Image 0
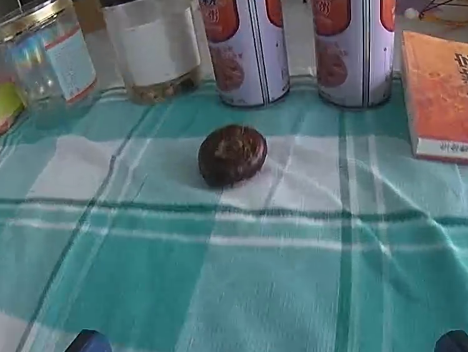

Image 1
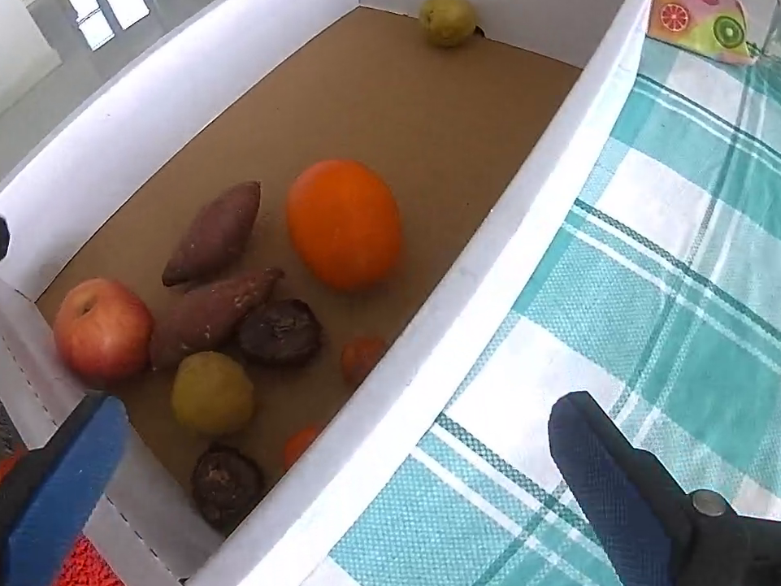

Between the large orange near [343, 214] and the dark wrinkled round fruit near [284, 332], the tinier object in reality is the dark wrinkled round fruit.
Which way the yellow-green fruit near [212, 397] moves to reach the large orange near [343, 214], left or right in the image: right.
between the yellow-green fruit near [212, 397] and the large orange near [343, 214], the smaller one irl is the yellow-green fruit.
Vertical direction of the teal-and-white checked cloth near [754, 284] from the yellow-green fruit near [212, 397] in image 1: up
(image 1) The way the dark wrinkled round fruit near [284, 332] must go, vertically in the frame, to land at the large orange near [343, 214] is up.
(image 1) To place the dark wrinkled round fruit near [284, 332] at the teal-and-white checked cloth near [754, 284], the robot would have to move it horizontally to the right in the image.
